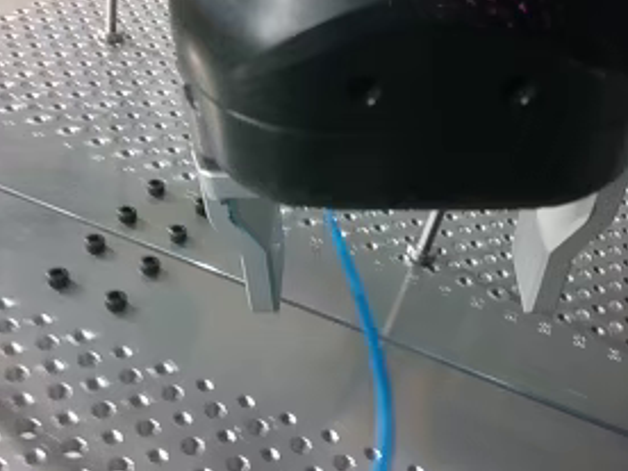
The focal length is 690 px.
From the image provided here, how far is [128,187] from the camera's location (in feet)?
1.332

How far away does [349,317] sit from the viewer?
0.359m

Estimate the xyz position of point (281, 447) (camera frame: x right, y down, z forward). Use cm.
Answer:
(-1.4, 8.9, 28.9)

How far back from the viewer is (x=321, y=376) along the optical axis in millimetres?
324

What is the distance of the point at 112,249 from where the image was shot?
364mm

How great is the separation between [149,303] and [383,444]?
0.131 meters

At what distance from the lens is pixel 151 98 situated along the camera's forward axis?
1.602 ft

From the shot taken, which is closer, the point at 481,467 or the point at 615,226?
the point at 481,467

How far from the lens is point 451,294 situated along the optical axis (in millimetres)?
391

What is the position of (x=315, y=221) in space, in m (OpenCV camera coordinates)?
(0.001, -0.008, 0.417)

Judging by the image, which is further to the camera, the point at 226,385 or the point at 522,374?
the point at 522,374

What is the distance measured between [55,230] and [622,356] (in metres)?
0.313

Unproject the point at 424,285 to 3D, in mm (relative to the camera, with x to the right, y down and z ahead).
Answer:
(63, 29, 392)

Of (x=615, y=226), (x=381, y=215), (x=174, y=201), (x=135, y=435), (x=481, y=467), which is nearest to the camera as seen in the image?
(x=135, y=435)

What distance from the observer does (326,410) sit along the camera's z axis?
0.309 metres

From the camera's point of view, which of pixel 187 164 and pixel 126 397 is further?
pixel 187 164

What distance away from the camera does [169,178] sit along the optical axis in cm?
42.2

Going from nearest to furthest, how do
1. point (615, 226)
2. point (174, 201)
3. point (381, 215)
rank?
point (174, 201) < point (381, 215) < point (615, 226)

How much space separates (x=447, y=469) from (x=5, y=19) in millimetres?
456

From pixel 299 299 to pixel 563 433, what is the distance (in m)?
0.146

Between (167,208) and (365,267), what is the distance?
11.8cm

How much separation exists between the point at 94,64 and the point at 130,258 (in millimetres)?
210

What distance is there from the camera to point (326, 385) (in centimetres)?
32.0
